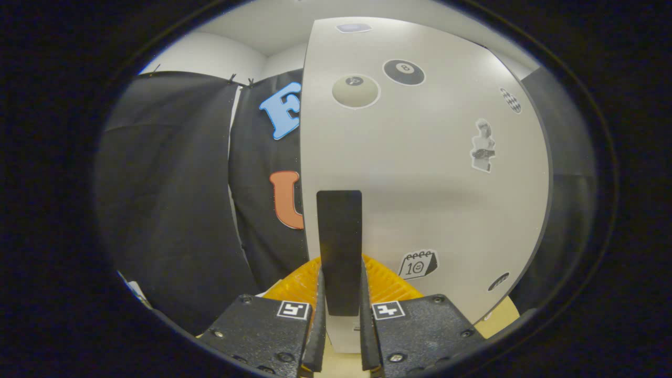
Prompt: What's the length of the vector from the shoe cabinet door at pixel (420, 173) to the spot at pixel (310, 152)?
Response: Roughly 10.6 centimeters

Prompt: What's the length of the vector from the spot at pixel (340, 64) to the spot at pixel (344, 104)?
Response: Roughly 7.3 centimeters

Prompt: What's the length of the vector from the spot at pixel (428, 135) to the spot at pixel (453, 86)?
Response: Roughly 10.0 centimeters

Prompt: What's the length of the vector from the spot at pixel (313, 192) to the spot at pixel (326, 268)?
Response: Roughly 7.7 centimeters

